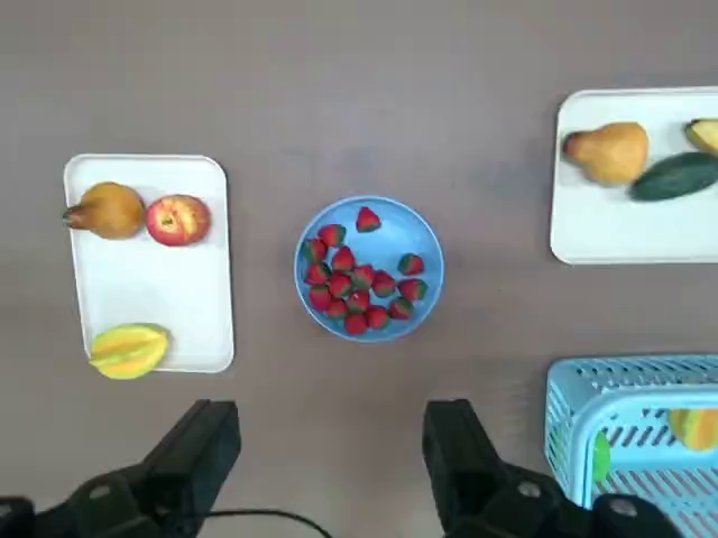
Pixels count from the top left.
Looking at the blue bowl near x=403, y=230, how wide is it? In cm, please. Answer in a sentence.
The span of the blue bowl near x=403, y=230 from edge to edge is 19.9 centimeters.
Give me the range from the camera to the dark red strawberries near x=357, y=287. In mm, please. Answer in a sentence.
The dark red strawberries near x=357, y=287 has a depth from the camera of 584 millimeters.
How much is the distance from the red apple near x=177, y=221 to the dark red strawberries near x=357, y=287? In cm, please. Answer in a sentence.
As the crow flies, the red apple near x=177, y=221 to the dark red strawberries near x=357, y=287 is 24.3 centimeters.
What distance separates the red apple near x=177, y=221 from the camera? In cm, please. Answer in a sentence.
The red apple near x=177, y=221 has a depth from the camera of 54.1 centimeters.
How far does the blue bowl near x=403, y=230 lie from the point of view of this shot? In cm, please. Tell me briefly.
The depth of the blue bowl near x=403, y=230 is 58.5 centimeters.
